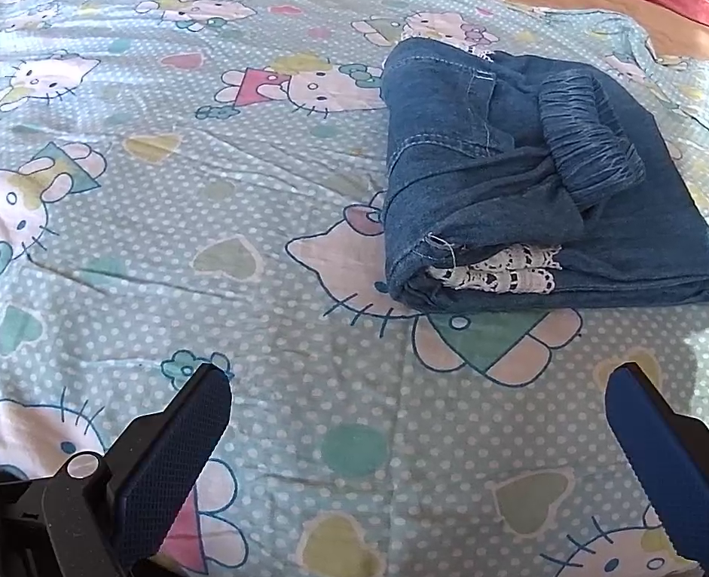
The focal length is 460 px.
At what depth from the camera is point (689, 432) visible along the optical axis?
7.0 centimetres

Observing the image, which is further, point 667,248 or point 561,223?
point 667,248

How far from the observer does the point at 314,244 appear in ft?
0.690

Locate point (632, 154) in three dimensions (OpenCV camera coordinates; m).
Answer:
(0.126, -0.060, 0.178)

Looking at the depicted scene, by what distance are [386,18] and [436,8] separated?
0.206 feet

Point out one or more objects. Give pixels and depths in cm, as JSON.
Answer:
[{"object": "light-blue cartoon-cat sheet", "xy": [114, 184], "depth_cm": 22.4}]

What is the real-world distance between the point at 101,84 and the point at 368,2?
0.878 ft

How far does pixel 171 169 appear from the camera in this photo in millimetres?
236

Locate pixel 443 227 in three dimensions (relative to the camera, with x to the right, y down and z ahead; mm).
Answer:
(31, -21, 159)

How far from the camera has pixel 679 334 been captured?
0.186 meters

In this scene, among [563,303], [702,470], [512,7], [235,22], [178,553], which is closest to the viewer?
[702,470]

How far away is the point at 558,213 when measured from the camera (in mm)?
173

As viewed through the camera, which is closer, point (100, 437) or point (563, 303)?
point (100, 437)

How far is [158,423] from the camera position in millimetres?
86

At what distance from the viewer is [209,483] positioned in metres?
0.151

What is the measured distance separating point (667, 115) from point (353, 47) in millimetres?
285

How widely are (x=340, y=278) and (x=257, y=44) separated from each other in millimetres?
237

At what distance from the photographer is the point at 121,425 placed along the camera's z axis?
157mm
